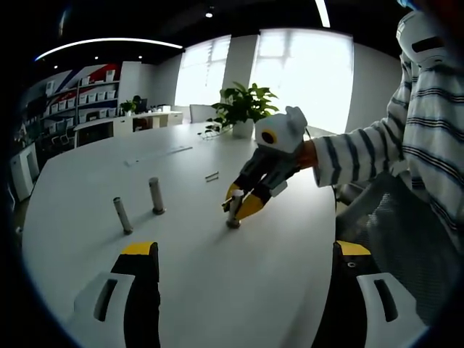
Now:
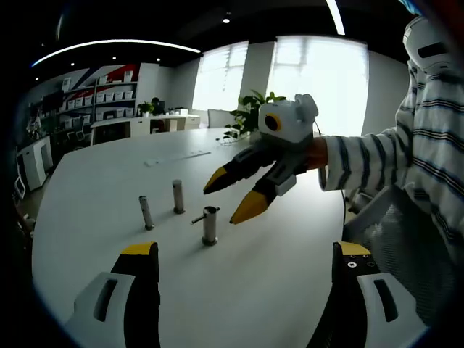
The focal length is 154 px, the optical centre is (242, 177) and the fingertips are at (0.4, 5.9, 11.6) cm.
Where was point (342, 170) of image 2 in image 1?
[332, 167]
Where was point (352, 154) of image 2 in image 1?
[340, 152]
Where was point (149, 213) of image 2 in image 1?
[126, 216]
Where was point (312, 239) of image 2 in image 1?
[306, 234]
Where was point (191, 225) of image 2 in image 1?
[174, 225]
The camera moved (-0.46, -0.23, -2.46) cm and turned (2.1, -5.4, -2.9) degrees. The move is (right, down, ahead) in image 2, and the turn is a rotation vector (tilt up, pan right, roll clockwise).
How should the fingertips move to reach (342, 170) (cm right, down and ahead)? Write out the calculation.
Match in image 1: (332, 167)
Lens distortion: too large to triangulate
Depth ≈ 22.0 cm
Right of the camera ≈ 16.8 cm
Down from the camera ≈ -1.3 cm
Offset = (right, down, depth) - fingertips = (16.8, -1.3, 22.0) - (0.4, 5.9, 11.6) = (16.4, -7.2, 10.4) cm
If I closed now, would that point be between the fingertips? no
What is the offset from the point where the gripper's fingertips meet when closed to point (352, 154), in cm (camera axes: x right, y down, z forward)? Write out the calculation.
Match in image 1: (340, 152)
Lens distortion: too large to triangulate
Depth ≈ 21.3 cm
Right of the camera ≈ 18.9 cm
Down from the camera ≈ -3.9 cm
Offset = (right, down, depth) - fingertips = (18.9, -3.9, 21.3) - (0.4, 5.9, 11.6) = (18.5, -9.8, 9.7) cm
If I closed now, would that point be between the fingertips? no
